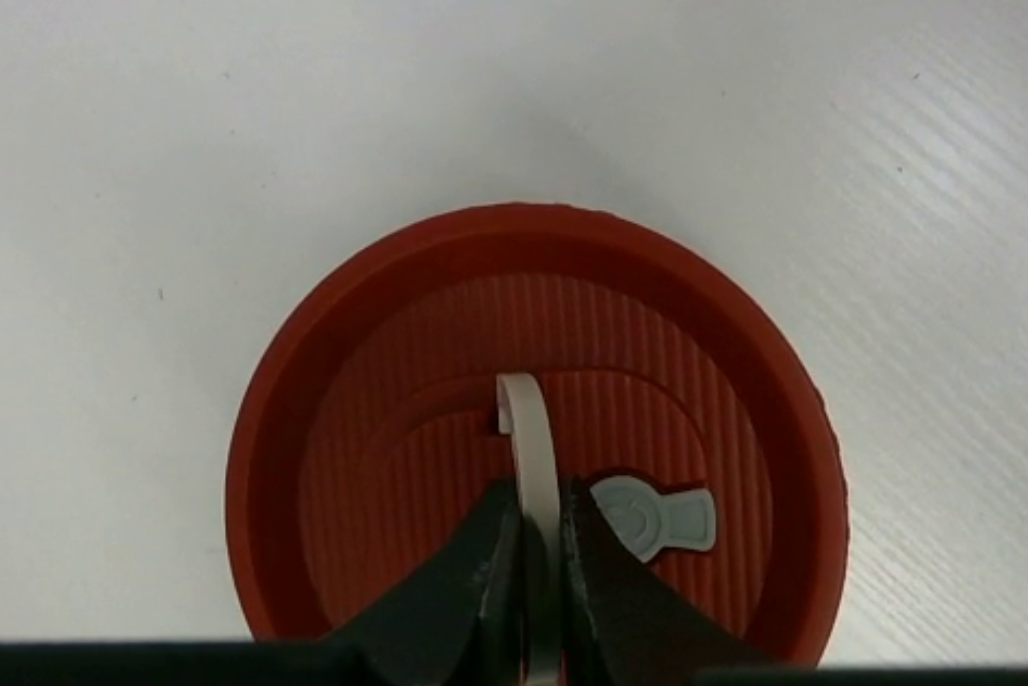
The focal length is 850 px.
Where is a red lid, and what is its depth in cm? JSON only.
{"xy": [369, 443], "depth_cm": 15.6}
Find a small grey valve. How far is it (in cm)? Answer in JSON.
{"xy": [653, 519], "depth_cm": 14.6}
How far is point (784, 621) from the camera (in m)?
0.147
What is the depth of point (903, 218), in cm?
19.4
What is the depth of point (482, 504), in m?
0.127
